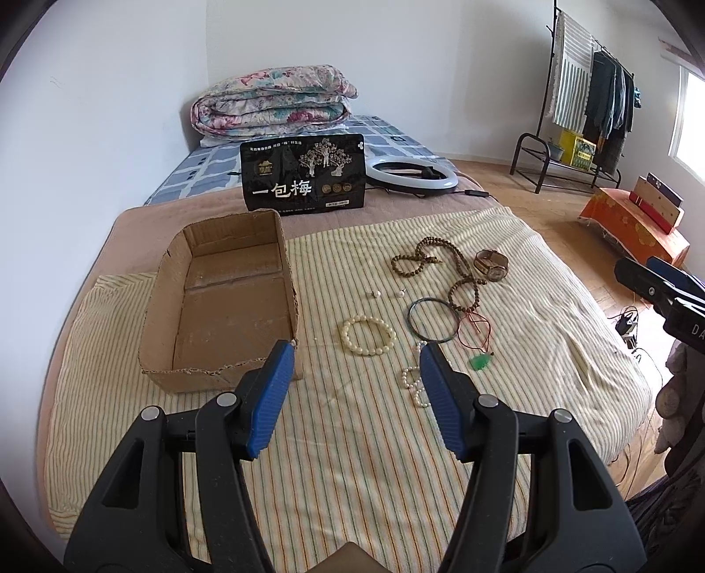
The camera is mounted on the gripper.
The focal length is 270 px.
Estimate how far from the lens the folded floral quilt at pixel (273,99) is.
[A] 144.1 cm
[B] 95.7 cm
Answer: [B] 95.7 cm
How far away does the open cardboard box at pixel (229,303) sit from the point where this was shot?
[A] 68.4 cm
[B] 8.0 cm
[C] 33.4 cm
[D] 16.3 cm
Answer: [C] 33.4 cm
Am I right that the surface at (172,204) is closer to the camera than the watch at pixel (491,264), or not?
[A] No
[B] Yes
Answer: [A] No
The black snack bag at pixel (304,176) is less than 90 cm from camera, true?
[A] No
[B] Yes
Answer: [B] Yes
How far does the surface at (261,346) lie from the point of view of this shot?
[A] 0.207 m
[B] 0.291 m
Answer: [B] 0.291 m
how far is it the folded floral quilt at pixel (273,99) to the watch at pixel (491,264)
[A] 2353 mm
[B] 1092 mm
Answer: [B] 1092 mm
